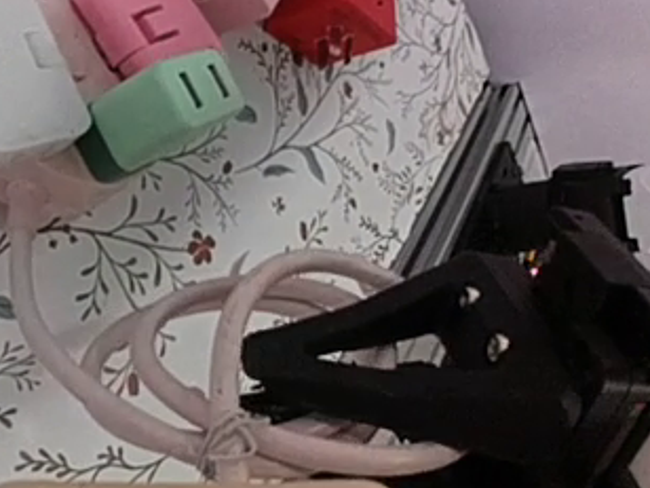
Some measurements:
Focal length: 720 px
- Is point [163, 178] more remote from the camera than point [442, 472]? (yes/no)
- yes
- i need the depth for point [613, 345]
- about 16.6 cm
- Any idea how far point [220, 467] is from point [579, 478]?
- about 9.0 cm
- Depth of point [579, 478] from the viewer?
- about 16.9 cm
- What depth does the camera see point [596, 404] at?
- about 15.5 cm
